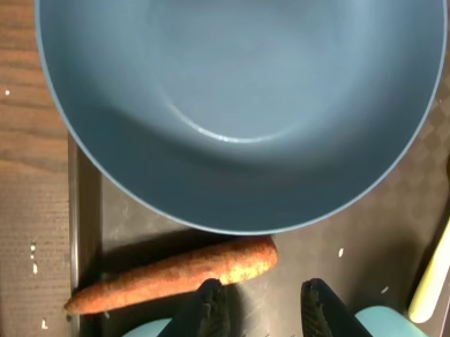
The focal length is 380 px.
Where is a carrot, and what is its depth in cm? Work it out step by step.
Location: (235, 261)
Edges: (66, 303), (276, 251)
Apparent size = √((276 - 66)² + (303 - 251)²) = 216 px
Physical size ≈ 12.9 cm
Depth = focal length · physical size / apparent size = 380 · 12.9 / 216 = 22.7 cm
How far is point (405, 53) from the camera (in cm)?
21.5
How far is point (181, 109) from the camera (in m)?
0.23
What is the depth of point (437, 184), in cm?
28.1
